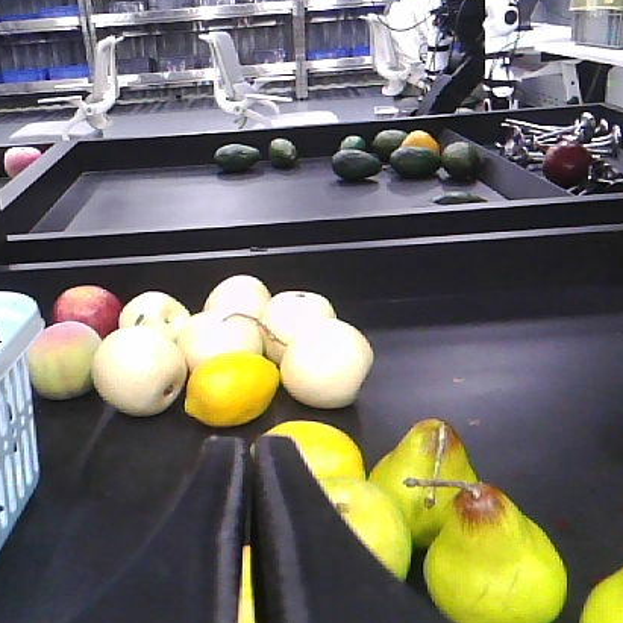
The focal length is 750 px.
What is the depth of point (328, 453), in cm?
52.2
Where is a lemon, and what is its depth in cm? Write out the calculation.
Location: (232, 385)
Edges: (187, 388), (276, 388)
Apparent size = 276 - 187 = 89 px
Physical size ≈ 8.0 cm
Distance from the camera = focal length × physical size / apparent size = 750 × 8.0 / 89 = 67.4 cm
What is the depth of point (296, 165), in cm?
160.4
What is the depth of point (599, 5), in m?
2.715
